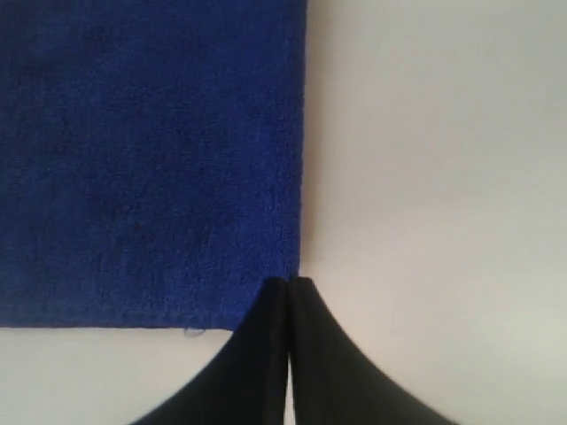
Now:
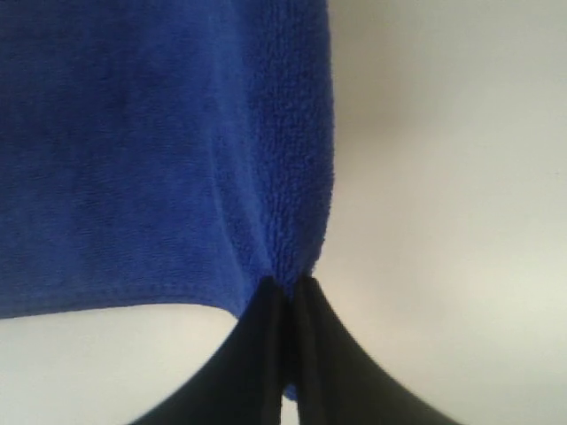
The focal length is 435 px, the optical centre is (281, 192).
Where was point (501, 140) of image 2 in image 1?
out of view
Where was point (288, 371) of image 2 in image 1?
on the gripper
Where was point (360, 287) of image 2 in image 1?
[428, 366]
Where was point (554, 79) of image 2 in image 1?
out of view
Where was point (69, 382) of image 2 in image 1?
out of view
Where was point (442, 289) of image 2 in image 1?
[529, 369]
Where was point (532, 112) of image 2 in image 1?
out of view
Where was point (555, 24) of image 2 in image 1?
out of view
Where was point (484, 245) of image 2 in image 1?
out of view
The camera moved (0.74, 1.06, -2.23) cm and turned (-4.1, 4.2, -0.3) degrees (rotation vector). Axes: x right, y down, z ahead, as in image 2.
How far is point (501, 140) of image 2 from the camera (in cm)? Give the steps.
Match in image 1: out of view, so can't triangulate
Depth by eye: about 18.5 cm
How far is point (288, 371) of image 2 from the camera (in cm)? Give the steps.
Match in image 1: it moves with the camera, so can't triangulate
Depth by eye: about 10.3 cm
